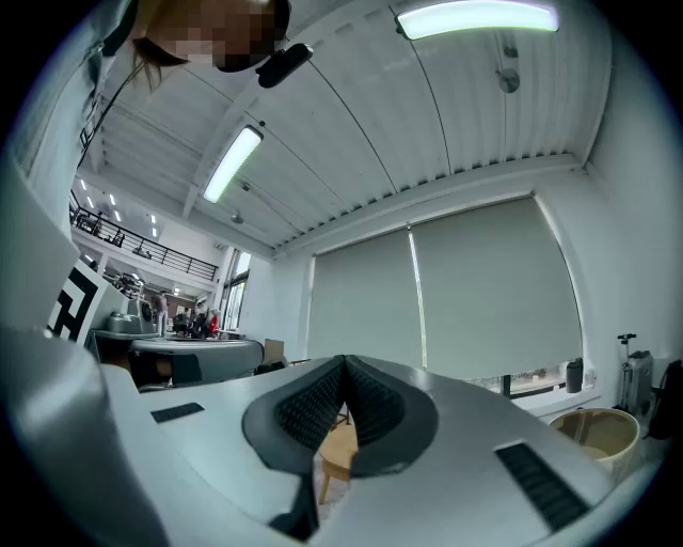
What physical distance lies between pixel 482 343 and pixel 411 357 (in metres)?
0.777

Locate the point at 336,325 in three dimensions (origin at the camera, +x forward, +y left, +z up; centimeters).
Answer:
(231.2, 12.3, -71.5)

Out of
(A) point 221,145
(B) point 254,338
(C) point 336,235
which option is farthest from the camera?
(B) point 254,338

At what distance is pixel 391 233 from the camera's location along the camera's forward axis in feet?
7.407

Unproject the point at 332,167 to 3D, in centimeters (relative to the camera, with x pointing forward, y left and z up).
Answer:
(171.5, 15.2, 131.9)

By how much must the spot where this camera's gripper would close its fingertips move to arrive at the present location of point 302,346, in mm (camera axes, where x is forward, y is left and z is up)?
(2357, 687, -1088)

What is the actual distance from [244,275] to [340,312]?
4175 mm

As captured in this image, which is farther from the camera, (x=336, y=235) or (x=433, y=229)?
(x=336, y=235)

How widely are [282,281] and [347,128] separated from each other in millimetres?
2726

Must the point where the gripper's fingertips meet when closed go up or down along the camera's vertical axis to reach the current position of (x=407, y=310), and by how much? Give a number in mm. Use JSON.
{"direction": "down", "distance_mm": 345}

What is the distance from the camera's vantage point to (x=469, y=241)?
1615mm

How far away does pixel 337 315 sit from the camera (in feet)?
7.716

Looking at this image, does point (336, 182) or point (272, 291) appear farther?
point (272, 291)

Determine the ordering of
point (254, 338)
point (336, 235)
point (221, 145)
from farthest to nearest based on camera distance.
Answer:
point (254, 338) > point (336, 235) > point (221, 145)

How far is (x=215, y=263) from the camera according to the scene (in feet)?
20.322

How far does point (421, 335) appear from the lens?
1.645 m

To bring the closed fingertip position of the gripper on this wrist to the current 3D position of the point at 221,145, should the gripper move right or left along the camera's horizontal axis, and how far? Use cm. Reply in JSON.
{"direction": "left", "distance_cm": 142.0}

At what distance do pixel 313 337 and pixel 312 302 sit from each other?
57.7 cm

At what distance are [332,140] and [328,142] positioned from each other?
0.053m

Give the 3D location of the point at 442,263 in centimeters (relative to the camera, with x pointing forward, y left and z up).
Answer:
(174.3, -115.7, 16.1)

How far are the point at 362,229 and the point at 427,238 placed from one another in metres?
0.956

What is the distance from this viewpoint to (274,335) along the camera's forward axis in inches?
108.80

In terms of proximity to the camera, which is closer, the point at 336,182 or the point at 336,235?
the point at 336,182

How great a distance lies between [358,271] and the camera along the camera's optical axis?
2385mm

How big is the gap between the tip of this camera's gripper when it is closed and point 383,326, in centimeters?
196.3

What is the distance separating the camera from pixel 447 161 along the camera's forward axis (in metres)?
1.485

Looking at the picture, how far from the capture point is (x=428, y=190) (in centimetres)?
178.4
